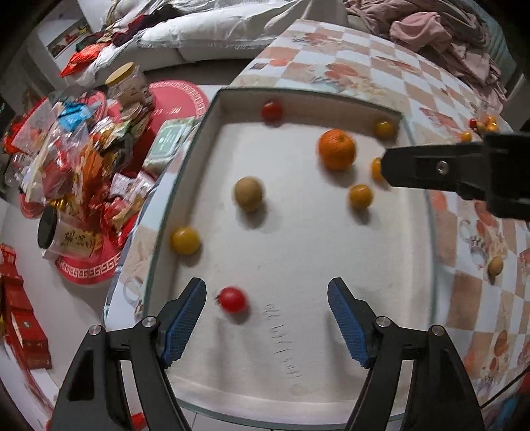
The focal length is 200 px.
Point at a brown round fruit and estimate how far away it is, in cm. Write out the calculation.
Location: (249, 194)
Endpoints: (246, 176), (251, 213)
Size in pixels = sqrt((251 - 246)^2 + (213 - 176)^2) = 37 px
True size: about 2.8 cm
Depth = focal length * true size / size in pixels = 200 * 2.8 / 37 = 15.1 cm
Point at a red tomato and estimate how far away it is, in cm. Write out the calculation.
Location: (233, 299)
Endpoints: (223, 288), (242, 312)
Size in pixels = sqrt((242 - 223)^2 + (312 - 288)^2) = 31 px
True size: about 2.1 cm
Depth = focal length * true size / size in pixels = 200 * 2.1 / 31 = 13.5 cm
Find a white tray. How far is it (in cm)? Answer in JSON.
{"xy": [331, 391], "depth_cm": 11.6}
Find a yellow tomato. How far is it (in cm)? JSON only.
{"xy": [185, 239], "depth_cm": 14.6}
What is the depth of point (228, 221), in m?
0.166
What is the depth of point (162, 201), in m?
0.185
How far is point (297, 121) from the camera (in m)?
0.200
